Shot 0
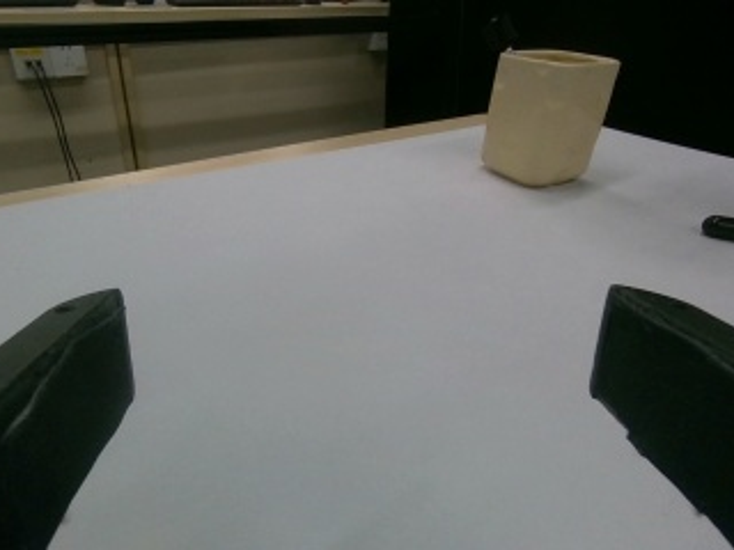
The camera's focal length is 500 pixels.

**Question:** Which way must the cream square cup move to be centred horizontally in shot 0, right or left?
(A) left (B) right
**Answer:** (A)

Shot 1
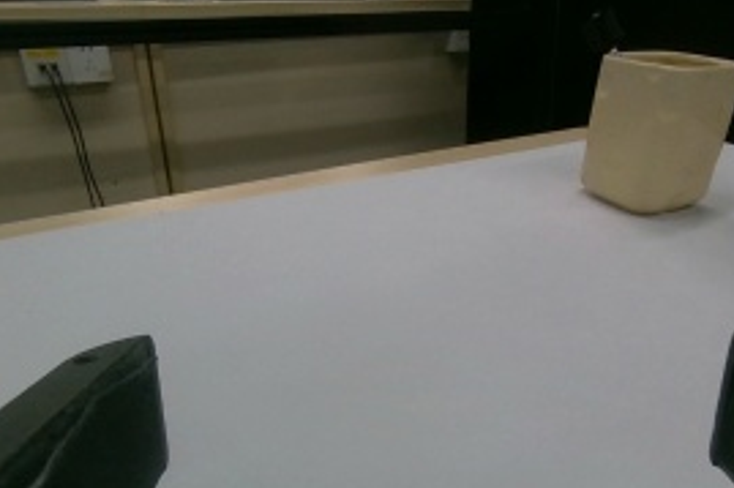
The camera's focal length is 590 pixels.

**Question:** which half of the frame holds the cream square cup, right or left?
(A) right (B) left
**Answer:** (A)

